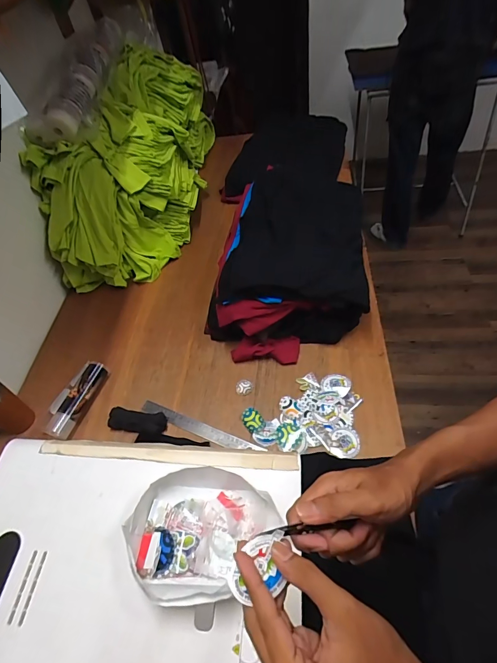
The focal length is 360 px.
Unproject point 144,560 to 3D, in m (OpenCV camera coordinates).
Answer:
(-0.138, 0.305, 0.476)

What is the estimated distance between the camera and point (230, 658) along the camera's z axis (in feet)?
1.394

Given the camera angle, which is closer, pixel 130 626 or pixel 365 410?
pixel 130 626

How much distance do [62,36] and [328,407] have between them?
1.308 metres

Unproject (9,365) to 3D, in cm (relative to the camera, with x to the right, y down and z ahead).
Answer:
(-63.2, 9.0, 94.6)

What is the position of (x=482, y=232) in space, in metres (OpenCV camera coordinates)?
(1.459, -0.619, 2.234)

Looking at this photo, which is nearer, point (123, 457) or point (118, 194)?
point (123, 457)

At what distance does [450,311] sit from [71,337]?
1.756 metres

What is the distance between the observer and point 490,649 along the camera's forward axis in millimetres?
309

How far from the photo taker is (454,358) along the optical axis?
5.510 feet

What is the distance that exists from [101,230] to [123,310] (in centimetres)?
22.6

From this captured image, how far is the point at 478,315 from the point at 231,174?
4.753 ft

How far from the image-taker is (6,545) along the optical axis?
0.522 meters

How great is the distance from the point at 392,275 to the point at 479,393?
2.490 feet

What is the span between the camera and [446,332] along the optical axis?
1.774 metres

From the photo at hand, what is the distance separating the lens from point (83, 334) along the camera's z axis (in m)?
1.014

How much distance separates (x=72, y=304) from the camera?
1.061 m

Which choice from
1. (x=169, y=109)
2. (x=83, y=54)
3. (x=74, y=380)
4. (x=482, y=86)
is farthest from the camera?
(x=482, y=86)

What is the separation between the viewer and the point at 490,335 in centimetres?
174.0

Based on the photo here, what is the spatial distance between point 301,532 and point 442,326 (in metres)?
1.755

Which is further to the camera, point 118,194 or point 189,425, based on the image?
point 118,194

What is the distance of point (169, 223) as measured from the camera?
110.5 centimetres

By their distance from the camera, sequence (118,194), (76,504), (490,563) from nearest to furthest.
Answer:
(490,563) < (76,504) < (118,194)
